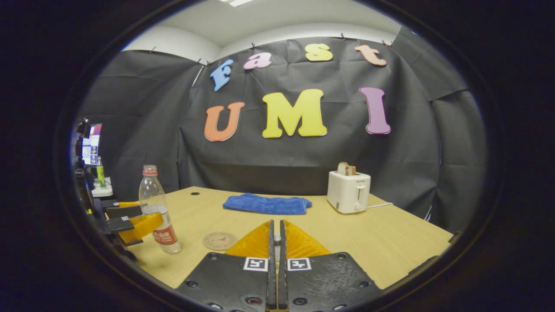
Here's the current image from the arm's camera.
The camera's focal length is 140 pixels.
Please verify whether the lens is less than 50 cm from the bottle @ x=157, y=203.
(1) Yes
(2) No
1

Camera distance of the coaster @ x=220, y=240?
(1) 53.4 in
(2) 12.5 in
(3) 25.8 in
2

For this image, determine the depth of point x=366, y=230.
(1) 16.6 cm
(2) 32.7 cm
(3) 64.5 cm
2

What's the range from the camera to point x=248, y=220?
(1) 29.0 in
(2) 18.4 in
2

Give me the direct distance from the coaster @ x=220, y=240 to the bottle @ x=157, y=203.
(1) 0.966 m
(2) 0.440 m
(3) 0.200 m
3

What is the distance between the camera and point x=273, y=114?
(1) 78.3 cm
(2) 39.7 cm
1

